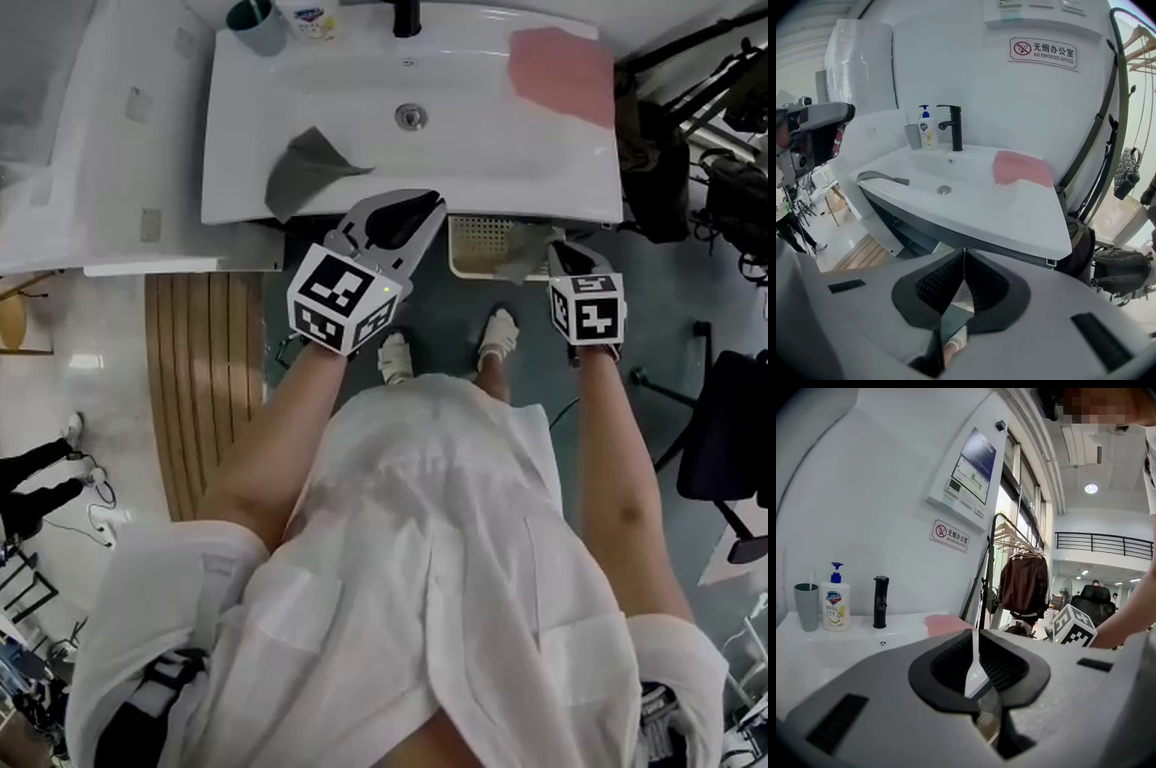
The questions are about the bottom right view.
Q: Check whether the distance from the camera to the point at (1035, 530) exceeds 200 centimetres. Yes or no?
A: yes
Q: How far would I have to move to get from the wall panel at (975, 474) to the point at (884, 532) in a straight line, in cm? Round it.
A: 67 centimetres
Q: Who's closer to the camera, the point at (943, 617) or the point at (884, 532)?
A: the point at (884, 532)
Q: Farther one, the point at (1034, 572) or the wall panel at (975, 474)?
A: the point at (1034, 572)
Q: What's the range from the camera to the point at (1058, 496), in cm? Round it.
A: 341 centimetres
